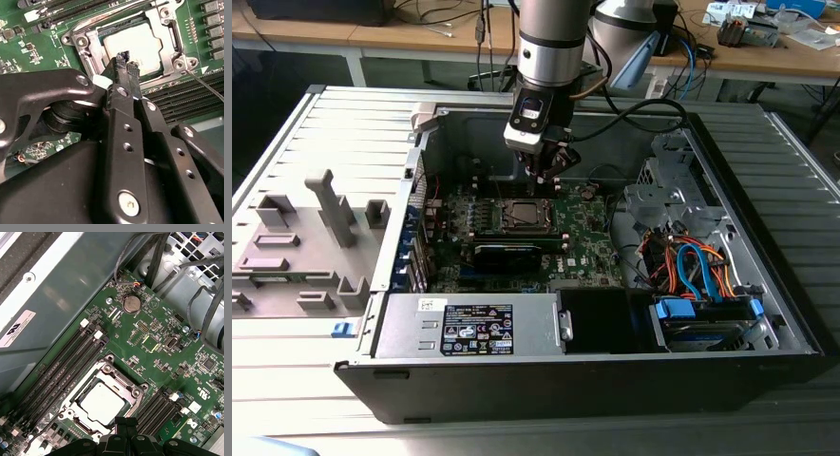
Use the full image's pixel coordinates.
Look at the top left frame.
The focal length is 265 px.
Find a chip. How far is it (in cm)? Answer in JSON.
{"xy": [139, 48], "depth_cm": 21.5}
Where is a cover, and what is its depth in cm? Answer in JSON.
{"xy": [173, 36], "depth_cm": 21.3}
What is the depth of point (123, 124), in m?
0.097
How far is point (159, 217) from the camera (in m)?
0.072
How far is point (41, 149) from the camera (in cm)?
27.2
